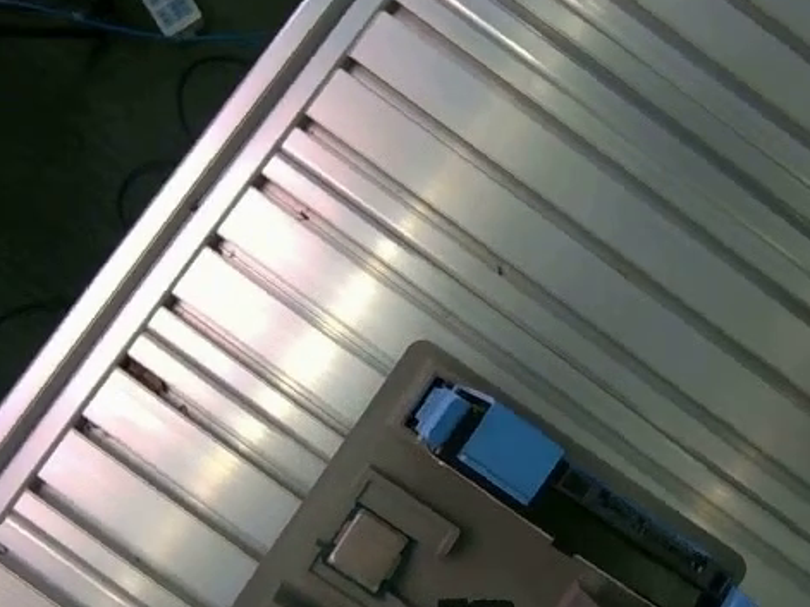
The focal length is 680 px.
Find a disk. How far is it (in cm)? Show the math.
Pixel: (504, 447)
Edge pixels: (475, 429), (547, 479)
Size in the image = sqrt((547 - 475)^2 + (479 - 429)^2) = 88 px
Actual size: about 2.6 cm
Distance = focal length * actual size / size in the image = 680 * 2.6 / 88 = 20.1 cm
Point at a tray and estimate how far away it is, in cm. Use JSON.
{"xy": [379, 463], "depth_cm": 35.4}
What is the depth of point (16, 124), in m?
1.17
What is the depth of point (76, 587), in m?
0.36
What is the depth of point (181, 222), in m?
0.37
